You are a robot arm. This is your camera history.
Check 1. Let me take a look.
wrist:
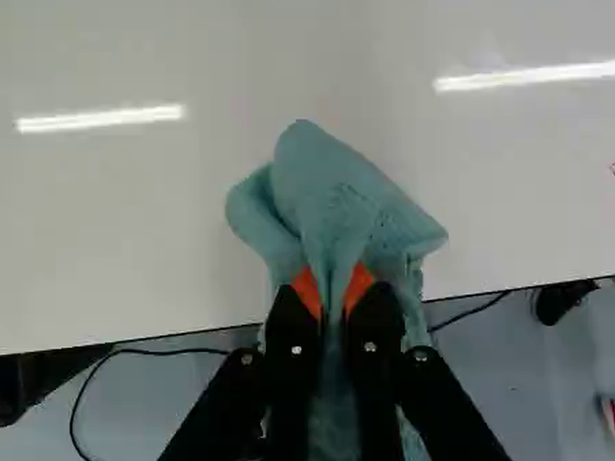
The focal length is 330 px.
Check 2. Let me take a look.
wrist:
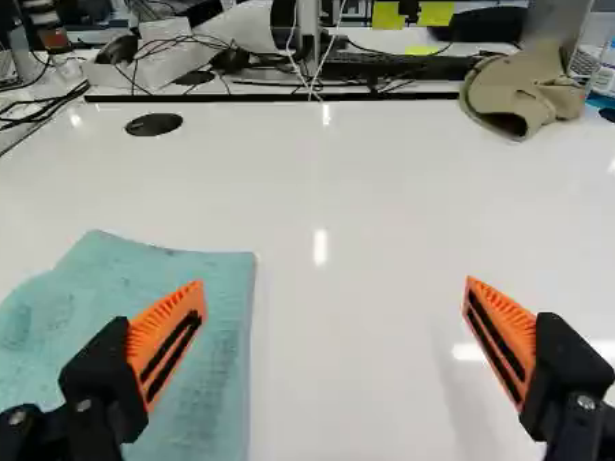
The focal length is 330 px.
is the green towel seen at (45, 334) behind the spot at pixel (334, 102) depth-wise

no

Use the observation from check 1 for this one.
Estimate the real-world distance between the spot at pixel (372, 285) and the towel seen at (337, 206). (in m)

0.053

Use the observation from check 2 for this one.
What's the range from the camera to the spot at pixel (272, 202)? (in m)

0.378

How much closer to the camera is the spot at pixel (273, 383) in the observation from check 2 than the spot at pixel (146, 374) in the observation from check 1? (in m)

0.892

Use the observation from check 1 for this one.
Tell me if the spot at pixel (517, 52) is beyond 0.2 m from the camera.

yes

